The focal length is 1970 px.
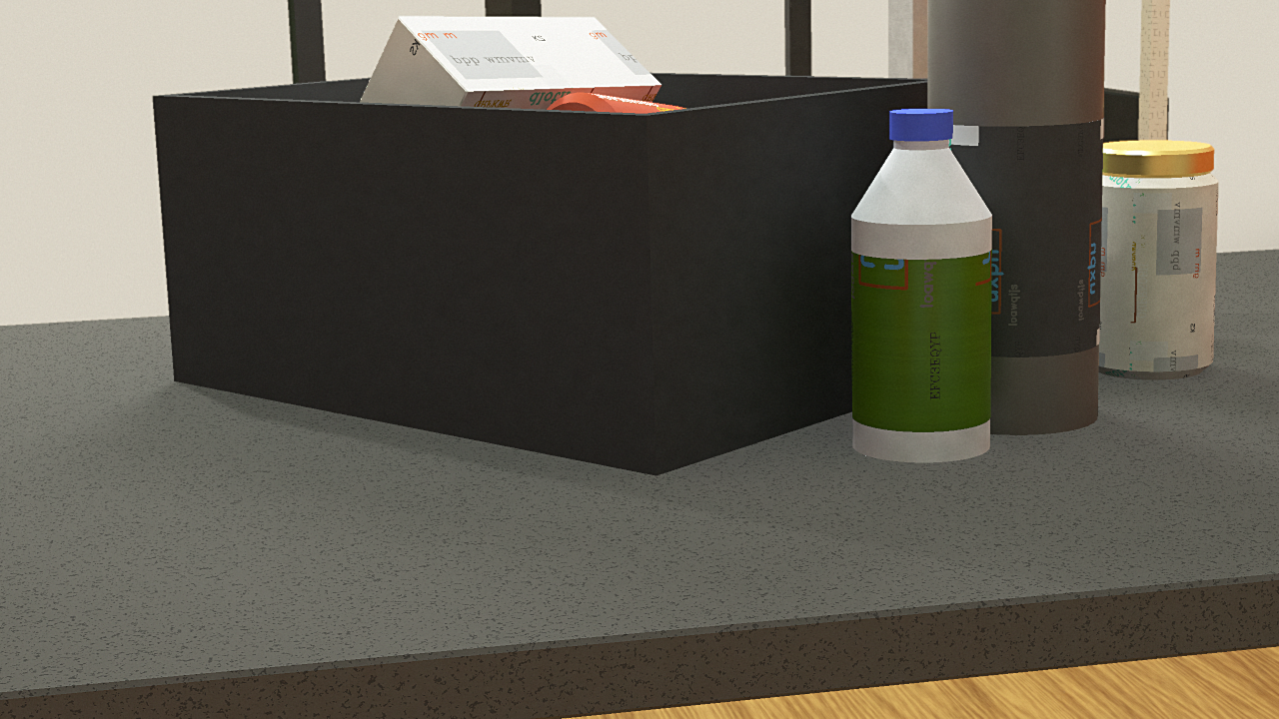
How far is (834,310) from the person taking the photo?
3.368 ft

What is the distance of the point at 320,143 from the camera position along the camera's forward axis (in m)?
1.051

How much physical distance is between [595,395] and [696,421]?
0.051m

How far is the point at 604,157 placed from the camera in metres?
0.918

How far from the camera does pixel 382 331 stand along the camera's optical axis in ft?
3.425

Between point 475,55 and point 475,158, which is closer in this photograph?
point 475,158

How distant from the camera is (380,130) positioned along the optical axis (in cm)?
101.8

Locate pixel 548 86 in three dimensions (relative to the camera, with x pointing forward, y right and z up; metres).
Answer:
(1.089, -0.051, 0.151)

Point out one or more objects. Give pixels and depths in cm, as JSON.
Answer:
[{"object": "bottle", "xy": [921, 302], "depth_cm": 92.5}]

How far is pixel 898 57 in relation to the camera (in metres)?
3.865

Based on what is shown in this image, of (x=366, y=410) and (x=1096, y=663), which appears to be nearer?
(x=1096, y=663)

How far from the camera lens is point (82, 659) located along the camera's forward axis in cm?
70.4

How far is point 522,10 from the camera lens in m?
3.988

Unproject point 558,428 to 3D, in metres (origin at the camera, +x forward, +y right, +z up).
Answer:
(0.969, -0.040, -0.034)

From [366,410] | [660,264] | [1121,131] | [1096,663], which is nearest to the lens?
[1096,663]

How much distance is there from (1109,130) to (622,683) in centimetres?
338.5

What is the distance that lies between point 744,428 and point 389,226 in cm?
21.6

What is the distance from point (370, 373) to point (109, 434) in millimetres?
141
